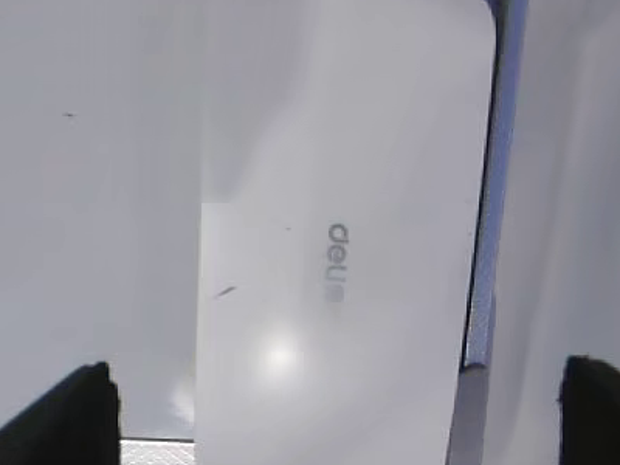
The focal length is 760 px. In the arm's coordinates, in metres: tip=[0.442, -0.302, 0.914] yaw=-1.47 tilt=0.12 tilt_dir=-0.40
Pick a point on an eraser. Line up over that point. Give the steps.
Eraser: at (341, 216)
Spot straight below the gripper: (319, 286)
Error right in the picture ≈ 0.006 m
Error up in the picture ≈ 0.017 m
Picture right, in the arm's axes = (cos(yaw), sin(yaw)) = (cos(-1.47), sin(-1.47)) = (0.101, -0.995)
Picture up, in the arm's axes = (-sin(yaw), cos(yaw)) = (0.995, 0.101)
Move = error right × picture right + error up × picture up = 0.006 × (0.101, -0.995) + 0.017 × (0.995, 0.101) = (0.018, -0.004) m
Goal = tip + move = (0.442, -0.302) + (0.018, -0.004) = (0.460, -0.306) m
Length of the move = √(0.018² + (-0.004)²) = 0.018 m
Already lined up (within 0.02 m)? 0.018 < 0.02, so yes
